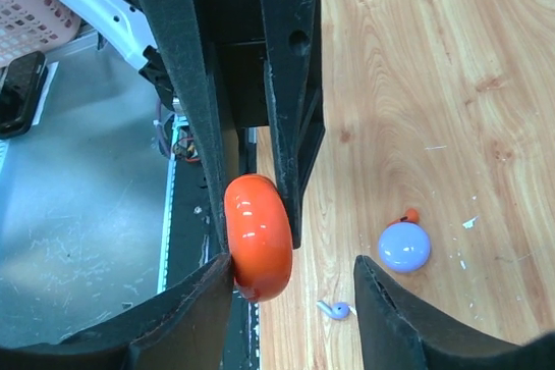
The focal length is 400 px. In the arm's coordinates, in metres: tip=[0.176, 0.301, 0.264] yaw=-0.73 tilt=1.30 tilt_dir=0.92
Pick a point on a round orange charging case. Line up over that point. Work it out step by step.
Round orange charging case: pixel (260, 242)
Spot straight below the gripper: (293, 265)
Gap right in the image ≈ -0.006 m
Gap up in the image ≈ 0.004 m
Image right, in the arm's axes = (cos(yaw), sin(yaw)) = (cos(-0.73), sin(-0.73)) = (0.745, -0.667)
Image up, in the arm's axes = (-sin(yaw), cos(yaw)) = (0.667, 0.745)
Move = gap right × image right + gap up × image up = -0.006 × (0.745, -0.667) + 0.004 × (0.667, 0.745) = (-0.002, 0.007) m
Target = tip + move = (0.176, 0.301) + (-0.002, 0.007) = (0.174, 0.308) m
Distance to move = √((-0.002)² + 0.007²) = 0.007 m
Lined up to begin with (within 0.02 m)? 0.007 < 0.02, so yes
